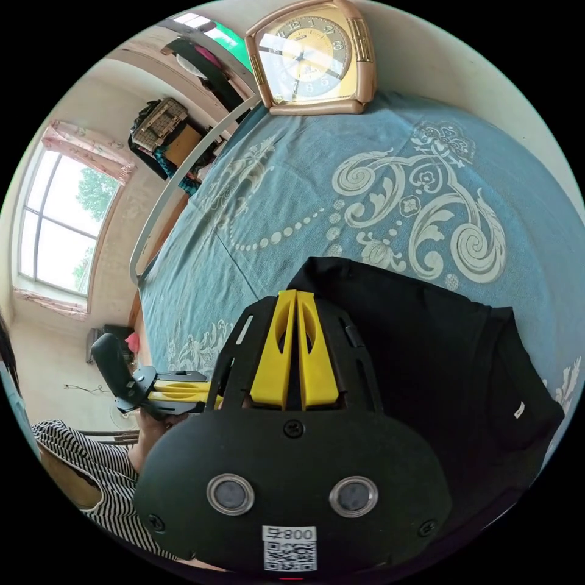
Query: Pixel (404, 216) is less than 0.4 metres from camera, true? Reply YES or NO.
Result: YES.
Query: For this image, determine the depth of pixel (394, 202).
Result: 0.185 metres.
